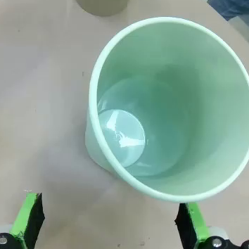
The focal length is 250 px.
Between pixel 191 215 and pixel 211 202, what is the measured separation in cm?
18.9

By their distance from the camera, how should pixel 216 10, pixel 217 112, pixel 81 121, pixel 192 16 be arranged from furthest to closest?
pixel 216 10, pixel 192 16, pixel 81 121, pixel 217 112

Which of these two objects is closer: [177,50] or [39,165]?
[177,50]

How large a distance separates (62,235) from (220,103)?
0.645 ft

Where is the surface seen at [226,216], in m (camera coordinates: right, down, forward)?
(0.128, 0.112, 0.282)

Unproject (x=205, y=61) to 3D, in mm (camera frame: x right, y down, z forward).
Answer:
(48, -36, 138)

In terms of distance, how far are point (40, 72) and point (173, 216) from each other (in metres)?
0.215

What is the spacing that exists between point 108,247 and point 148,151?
0.111m

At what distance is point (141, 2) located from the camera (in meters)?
0.298

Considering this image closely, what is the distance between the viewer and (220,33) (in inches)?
12.65

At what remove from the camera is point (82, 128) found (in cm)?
25.7

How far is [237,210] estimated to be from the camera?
0.287 m

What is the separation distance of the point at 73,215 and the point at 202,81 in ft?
0.588

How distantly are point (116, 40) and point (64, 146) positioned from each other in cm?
16.6

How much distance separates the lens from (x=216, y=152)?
14.2 centimetres

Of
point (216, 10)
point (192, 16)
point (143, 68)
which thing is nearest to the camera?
point (143, 68)

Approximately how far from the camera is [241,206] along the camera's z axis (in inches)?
11.42

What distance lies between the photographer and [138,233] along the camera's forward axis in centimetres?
25.5

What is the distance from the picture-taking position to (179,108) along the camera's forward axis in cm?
19.3

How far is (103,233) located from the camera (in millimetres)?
246

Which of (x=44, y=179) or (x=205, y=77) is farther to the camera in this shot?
(x=44, y=179)

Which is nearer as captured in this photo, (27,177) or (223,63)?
(223,63)

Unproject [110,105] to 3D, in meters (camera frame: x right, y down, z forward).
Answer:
(-0.014, -0.019, 0.254)
